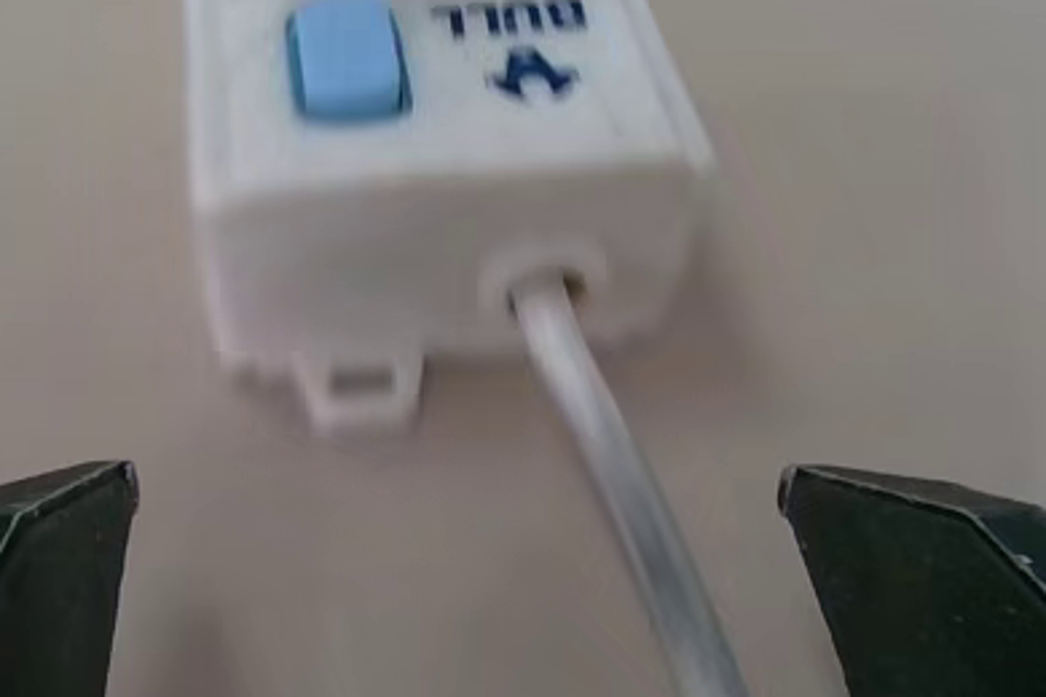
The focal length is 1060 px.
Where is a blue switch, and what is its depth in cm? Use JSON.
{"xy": [344, 52], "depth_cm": 12.1}
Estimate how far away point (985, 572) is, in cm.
7.3
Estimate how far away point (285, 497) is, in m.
0.130
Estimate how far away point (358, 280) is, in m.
0.123
